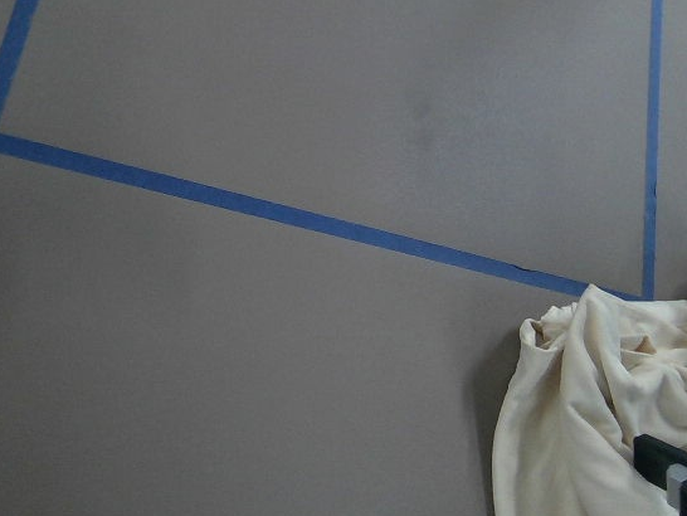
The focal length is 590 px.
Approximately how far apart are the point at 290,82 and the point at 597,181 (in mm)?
214

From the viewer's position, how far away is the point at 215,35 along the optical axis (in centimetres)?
32.5

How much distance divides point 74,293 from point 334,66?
0.627ft

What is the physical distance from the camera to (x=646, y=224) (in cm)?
40.1

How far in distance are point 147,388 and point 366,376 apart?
11.4cm

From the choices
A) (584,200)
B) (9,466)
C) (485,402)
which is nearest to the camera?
(9,466)

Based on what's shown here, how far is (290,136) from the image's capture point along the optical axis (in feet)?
1.080

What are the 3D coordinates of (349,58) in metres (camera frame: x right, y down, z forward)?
(0.003, -0.119, 0.349)

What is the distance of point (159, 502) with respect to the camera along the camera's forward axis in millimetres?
277

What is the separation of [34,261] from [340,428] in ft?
0.572

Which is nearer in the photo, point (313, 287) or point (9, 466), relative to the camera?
point (9, 466)

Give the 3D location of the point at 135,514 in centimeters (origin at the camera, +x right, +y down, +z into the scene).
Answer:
(-9.8, 12.1, 27.3)

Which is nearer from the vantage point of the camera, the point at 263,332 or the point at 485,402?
the point at 263,332

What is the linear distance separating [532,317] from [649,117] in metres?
0.180

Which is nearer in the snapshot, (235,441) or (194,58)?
(235,441)

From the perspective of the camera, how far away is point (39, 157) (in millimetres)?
285

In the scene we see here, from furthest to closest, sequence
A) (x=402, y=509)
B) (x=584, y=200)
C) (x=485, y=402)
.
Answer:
(x=584, y=200) > (x=485, y=402) > (x=402, y=509)

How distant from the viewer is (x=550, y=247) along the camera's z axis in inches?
14.67

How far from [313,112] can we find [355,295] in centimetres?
10.7

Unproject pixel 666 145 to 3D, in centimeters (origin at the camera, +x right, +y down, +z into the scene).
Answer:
(22.9, -8.0, 41.9)

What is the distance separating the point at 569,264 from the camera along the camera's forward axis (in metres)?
0.375

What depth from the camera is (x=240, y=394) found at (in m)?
0.298

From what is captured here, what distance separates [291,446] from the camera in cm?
30.2
